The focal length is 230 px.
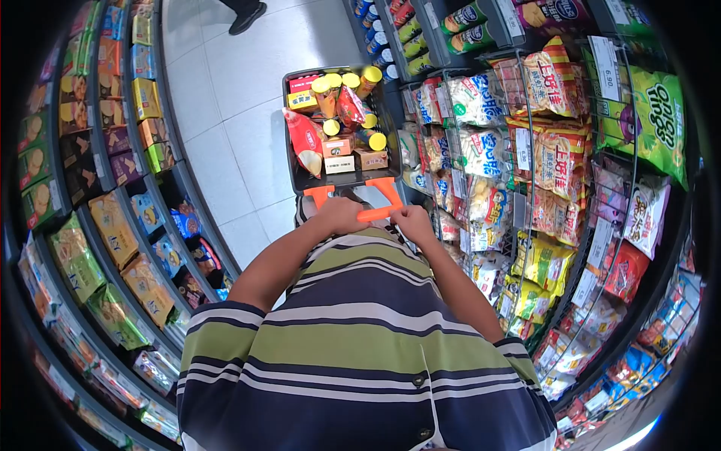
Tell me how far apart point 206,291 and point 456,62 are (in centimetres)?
154.4

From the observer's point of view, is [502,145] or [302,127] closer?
[502,145]

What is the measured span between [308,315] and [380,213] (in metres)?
0.37

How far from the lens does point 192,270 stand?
0.99 meters

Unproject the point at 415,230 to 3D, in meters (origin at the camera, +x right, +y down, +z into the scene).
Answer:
(0.127, 0.009, 0.518)

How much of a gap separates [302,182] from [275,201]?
71.0cm

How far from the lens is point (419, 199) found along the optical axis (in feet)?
4.66

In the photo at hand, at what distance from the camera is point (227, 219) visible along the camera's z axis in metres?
1.33

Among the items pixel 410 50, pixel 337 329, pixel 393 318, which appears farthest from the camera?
pixel 410 50

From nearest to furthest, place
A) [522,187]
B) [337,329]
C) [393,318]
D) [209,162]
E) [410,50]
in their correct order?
[337,329] → [393,318] → [522,187] → [410,50] → [209,162]

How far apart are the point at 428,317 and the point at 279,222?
1.35 metres

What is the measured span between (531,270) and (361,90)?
2.965 feet

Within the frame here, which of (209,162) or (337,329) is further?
(209,162)

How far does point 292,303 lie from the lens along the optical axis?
29.2cm

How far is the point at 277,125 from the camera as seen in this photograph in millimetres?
1201

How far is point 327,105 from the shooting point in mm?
810

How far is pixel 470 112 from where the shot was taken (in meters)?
0.59

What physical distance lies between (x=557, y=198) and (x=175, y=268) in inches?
59.38

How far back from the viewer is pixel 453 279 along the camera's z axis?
431mm

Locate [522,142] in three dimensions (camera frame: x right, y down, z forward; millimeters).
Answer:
(373, -192, 404)

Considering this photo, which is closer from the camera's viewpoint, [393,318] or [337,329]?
[337,329]

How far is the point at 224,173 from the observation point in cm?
122.6

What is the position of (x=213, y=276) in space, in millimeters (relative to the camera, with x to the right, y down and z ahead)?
(-972, 329, 1294)
